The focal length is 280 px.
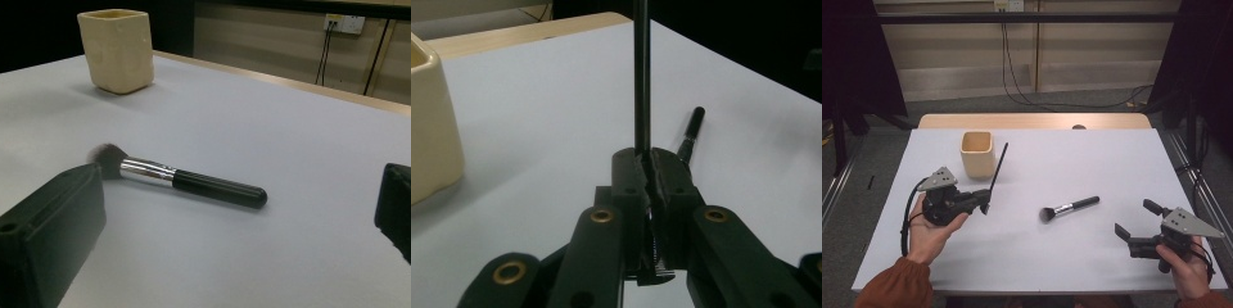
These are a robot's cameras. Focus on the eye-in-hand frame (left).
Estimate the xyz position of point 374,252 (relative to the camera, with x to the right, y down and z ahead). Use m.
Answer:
(0.118, 0.069, 0.190)

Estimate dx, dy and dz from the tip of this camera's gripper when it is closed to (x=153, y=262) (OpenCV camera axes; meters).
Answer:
(-0.047, 0.067, 0.076)

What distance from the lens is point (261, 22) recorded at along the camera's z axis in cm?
148.2

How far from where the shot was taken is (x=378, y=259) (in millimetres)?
185

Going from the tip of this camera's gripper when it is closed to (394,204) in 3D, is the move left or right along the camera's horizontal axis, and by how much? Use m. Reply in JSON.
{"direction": "right", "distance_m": 0.043}

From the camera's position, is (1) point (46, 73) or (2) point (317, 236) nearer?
(2) point (317, 236)

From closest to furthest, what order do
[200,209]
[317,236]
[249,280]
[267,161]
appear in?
[249,280]
[317,236]
[200,209]
[267,161]

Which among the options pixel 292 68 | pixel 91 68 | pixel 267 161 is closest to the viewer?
pixel 267 161

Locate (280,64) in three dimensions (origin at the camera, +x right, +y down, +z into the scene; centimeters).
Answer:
(41.6, -49.3, 152.3)

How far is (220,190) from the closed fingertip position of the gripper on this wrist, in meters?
0.121

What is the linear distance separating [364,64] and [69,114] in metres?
1.366

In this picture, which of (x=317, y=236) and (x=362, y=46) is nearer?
(x=317, y=236)

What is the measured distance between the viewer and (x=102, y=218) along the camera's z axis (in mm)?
82

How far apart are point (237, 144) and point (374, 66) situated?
4.251ft

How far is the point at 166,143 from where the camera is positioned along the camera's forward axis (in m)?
0.315

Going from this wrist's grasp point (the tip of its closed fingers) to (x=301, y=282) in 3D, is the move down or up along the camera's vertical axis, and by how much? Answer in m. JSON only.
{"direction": "down", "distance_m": 0.075}

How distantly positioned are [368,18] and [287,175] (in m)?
1.301

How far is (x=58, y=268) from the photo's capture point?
6.3 centimetres

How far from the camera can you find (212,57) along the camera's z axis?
1.758 m

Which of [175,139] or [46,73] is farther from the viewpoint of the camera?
[46,73]

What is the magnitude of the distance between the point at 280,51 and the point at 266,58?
3.61 inches

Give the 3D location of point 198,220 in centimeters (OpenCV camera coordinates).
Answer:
(-0.5, 5.2, 21.9)

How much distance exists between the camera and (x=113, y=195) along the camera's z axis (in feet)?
0.800

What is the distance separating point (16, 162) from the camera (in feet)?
0.939

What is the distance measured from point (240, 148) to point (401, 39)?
1304 millimetres

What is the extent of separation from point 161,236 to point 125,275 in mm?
36

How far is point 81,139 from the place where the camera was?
0.323 metres
